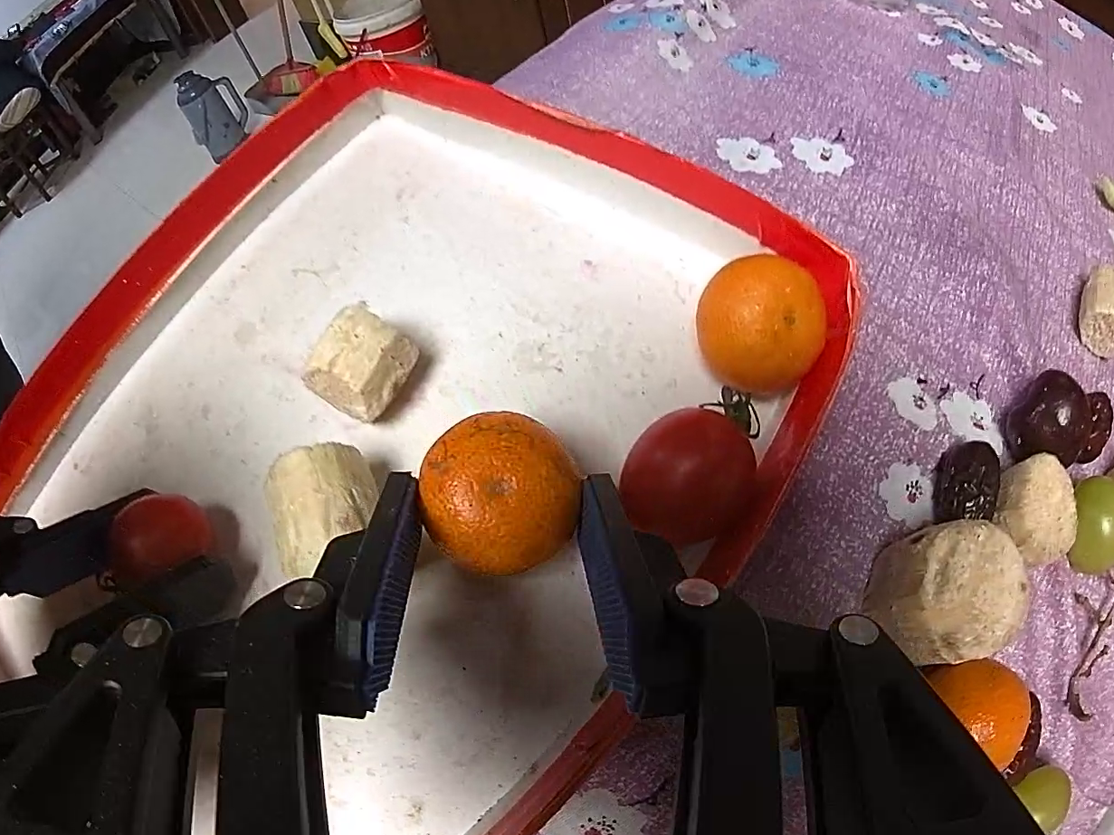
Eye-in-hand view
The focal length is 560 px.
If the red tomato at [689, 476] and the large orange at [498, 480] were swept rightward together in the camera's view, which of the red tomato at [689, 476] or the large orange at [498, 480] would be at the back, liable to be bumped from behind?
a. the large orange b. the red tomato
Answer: a
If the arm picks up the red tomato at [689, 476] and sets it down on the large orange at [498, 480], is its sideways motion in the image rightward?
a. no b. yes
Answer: a
